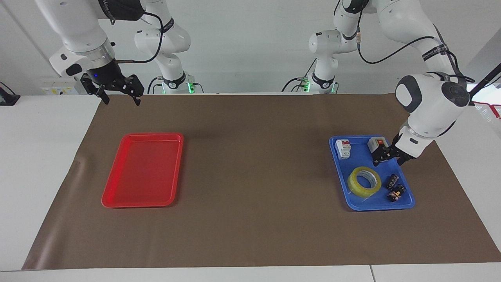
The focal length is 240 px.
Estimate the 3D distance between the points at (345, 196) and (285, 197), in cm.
22.4
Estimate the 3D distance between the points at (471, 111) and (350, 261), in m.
1.052
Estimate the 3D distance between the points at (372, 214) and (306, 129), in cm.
44.9
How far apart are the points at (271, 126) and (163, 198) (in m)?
0.563
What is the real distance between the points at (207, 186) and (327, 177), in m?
0.482
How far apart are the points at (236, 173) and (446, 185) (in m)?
0.852
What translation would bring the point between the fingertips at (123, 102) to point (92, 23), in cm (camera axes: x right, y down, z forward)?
5.8, -12.7, -22.6
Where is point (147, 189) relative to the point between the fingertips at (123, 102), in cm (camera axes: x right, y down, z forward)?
-1.5, 30.3, 20.9
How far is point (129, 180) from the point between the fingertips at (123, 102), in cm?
36.8
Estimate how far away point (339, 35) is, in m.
1.103
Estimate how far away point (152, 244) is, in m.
0.816
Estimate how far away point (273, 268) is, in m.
0.782
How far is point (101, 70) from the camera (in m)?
0.571
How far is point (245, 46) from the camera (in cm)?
170.6
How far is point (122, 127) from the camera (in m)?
1.109
